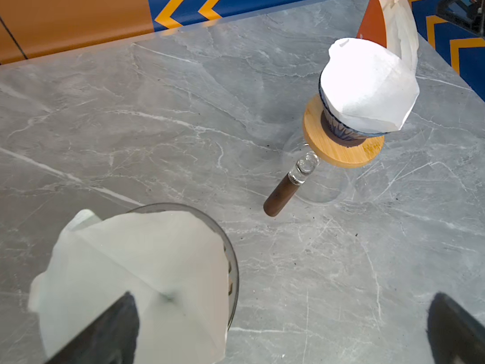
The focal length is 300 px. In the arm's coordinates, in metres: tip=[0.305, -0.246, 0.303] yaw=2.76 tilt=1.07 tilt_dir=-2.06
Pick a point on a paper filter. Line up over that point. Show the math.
Paper filter: at (146, 276)
Going straight down, the gripper lands at: (231, 345)
Gap right in the image: about -0.063 m
Gap up in the image: about 0.028 m
Image right, in the arm's axes = (cos(yaw), sin(yaw)) = (cos(2.76), sin(2.76)) = (-0.928, 0.372)
Image up, in the arm's axes = (-sin(yaw), cos(yaw)) = (-0.372, -0.928)
Move = gap right * image right + gap up * image up = -0.063 * (-0.928, 0.372) + 0.028 * (-0.372, -0.928) = (0.048, -0.049) m
Goal = tip + move = (0.305, -0.246) + (0.048, -0.049) = (0.353, -0.295) m
Length of the move = sqrt(0.048^2 + (-0.049)^2) = 0.069 m
Lined up before moving (within 0.02 m)? 0.069 >= 0.02, so no
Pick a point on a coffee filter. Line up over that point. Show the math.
Coffee filter: at (370, 87)
Going straight down, the gripper lands at: (231, 345)
Gap right in the image: about 0.112 m
Gap up in the image: about 0.202 m
Image right, in the arm's axes = (cos(yaw), sin(yaw)) = (cos(2.76), sin(2.76)) = (-0.928, 0.372)
Image up, in the arm's axes = (-sin(yaw), cos(yaw)) = (-0.372, -0.928)
Move = gap right * image right + gap up * image up = 0.112 * (-0.928, 0.372) + 0.202 * (-0.372, -0.928) = (-0.179, -0.146) m
Goal = tip + move = (0.305, -0.246) + (-0.179, -0.146) = (0.126, -0.392) m
Length of the move = sqrt((-0.179)^2 + (-0.146)^2) = 0.231 m
Lined up before moving (within 0.02 m)? 0.231 >= 0.02, so no
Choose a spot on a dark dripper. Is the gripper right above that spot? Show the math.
Dark dripper: at (332, 122)
Going straight down, the gripper lands at: (231, 345)
Gap right in the image: about 0.078 m
Gap up in the image: about 0.176 m
Image right, in the arm's axes = (cos(yaw), sin(yaw)) = (cos(2.76), sin(2.76)) = (-0.928, 0.372)
Image up, in the arm's axes = (-sin(yaw), cos(yaw)) = (-0.372, -0.928)
Move = gap right * image right + gap up * image up = 0.078 * (-0.928, 0.372) + 0.176 * (-0.372, -0.928) = (-0.138, -0.134) m
Goal = tip + move = (0.305, -0.246) + (-0.138, -0.134) = (0.167, -0.380) m
Length of the move = sqrt((-0.138)^2 + (-0.134)^2) = 0.192 m
Lined up (within 0.02 m)? 0.192 >= 0.02, so no
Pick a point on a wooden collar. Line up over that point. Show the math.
Wooden collar: at (334, 151)
Going straight down, the gripper lands at: (231, 345)
Gap right in the image: about 0.092 m
Gap up in the image: about 0.167 m
Image right, in the arm's axes = (cos(yaw), sin(yaw)) = (cos(2.76), sin(2.76)) = (-0.928, 0.372)
Image up, in the arm's axes = (-sin(yaw), cos(yaw)) = (-0.372, -0.928)
Move = gap right * image right + gap up * image up = 0.092 * (-0.928, 0.372) + 0.167 * (-0.372, -0.928) = (-0.148, -0.121) m
Goal = tip + move = (0.305, -0.246) + (-0.148, -0.121) = (0.157, -0.367) m
Length of the move = sqrt((-0.148)^2 + (-0.121)^2) = 0.191 m
Lined up before moving (within 0.02 m)? 0.191 >= 0.02, so no
